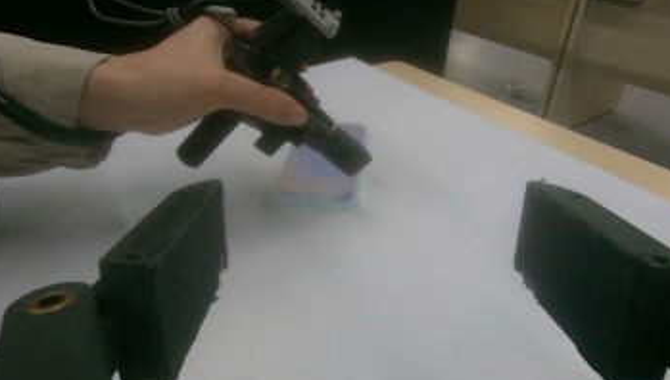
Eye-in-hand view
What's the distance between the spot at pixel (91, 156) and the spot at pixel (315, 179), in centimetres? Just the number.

18.4

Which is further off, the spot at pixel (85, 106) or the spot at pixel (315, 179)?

spot at pixel (315, 179)

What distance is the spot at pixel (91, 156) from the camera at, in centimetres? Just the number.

28.3

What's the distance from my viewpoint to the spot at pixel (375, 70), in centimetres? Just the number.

62.5

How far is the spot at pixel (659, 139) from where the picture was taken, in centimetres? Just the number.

180.2

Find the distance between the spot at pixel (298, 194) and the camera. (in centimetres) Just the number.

37.3

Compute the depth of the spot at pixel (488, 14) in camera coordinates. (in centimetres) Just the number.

180.4

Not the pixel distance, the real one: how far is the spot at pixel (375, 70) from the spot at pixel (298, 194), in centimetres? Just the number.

32.7

